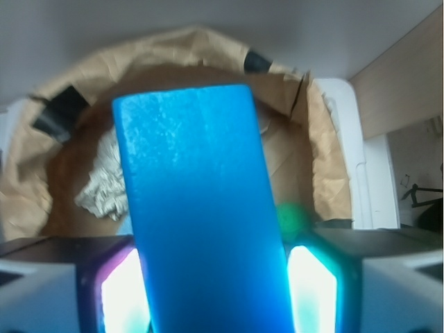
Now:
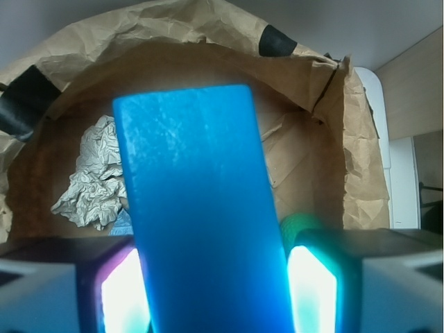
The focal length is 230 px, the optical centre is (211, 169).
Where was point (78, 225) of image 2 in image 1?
[97, 215]
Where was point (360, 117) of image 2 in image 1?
[320, 116]
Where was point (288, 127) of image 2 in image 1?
[274, 130]
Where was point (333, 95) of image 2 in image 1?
[302, 102]
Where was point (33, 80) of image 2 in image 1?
[70, 96]
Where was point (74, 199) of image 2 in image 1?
[94, 193]
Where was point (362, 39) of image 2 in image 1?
[332, 55]
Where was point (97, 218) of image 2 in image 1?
[114, 209]
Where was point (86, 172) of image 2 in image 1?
[103, 170]
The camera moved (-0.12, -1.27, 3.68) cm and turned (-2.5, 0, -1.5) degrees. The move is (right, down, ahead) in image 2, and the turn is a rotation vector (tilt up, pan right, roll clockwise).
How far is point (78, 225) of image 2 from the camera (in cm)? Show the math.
Match in image 1: (97, 215)
Lens distortion: small
Without the rotation = (97, 215) rotated by (2.5, 0, 1.5) degrees = (97, 202)
Disparity in y = 202 - 225 = -23 px
Pixels from centre = 202 - 169 = 33 px
Depth = (focal length × move down - pixels from centre × move ahead) / disparity = (230 × (-1.27) - 33 × 3.68) / (-23) = (-292.1 - 121.44) / (-23) = -413.54 / (-23) = 18.0 cm
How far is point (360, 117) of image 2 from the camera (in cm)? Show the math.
Match in image 1: (320, 116)
Lens distortion: too large to triangulate
Depth ≈ 11.4 cm
